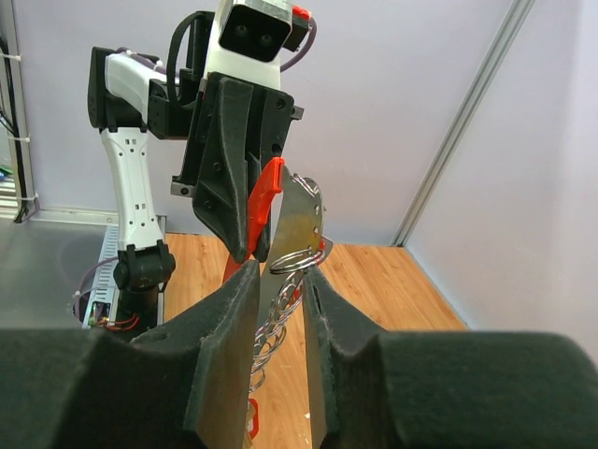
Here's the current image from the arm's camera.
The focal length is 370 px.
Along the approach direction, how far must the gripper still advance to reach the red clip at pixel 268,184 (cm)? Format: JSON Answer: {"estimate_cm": 7.0}
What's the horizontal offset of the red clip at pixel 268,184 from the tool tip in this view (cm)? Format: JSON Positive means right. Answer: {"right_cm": -0.9}
